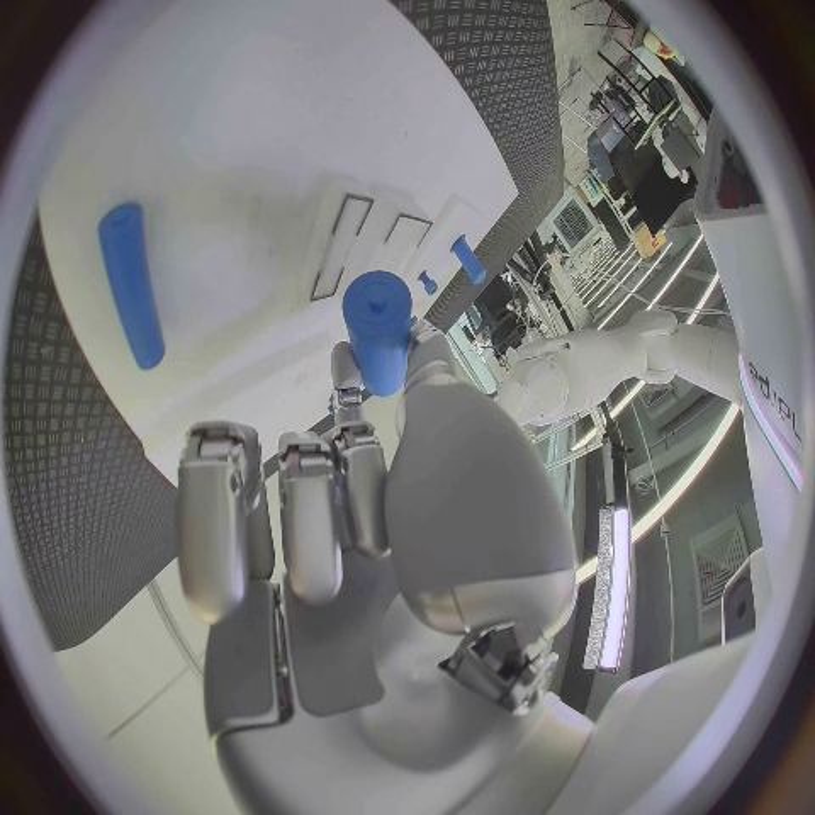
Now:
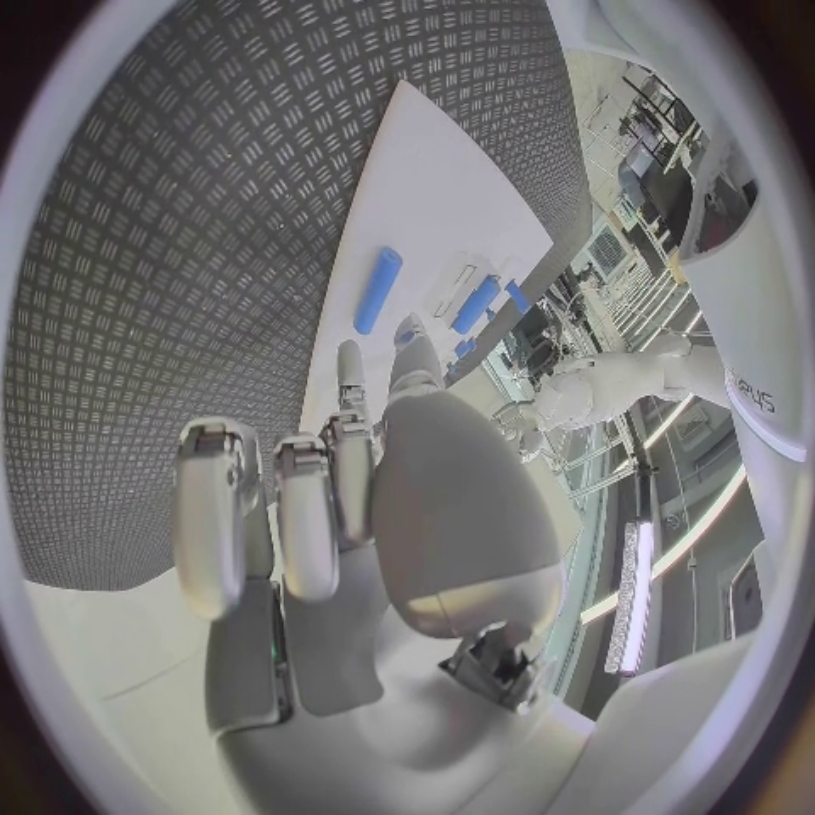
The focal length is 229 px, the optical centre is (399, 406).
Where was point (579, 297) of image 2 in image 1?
[546, 268]
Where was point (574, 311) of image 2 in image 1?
[541, 283]
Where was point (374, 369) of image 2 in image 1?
[251, 386]
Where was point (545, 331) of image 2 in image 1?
[509, 304]
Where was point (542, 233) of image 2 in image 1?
[503, 174]
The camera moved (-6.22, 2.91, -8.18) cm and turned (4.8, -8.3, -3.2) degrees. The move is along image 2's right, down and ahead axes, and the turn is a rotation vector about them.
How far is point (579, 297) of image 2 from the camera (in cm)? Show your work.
Match in image 1: (546, 268)
Lens distortion: too large to triangulate
Depth by eye ~ 64.0 cm
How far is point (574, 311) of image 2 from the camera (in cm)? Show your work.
Match in image 1: (541, 283)
Lens distortion: too large to triangulate
Depth by eye ~ 66.9 cm
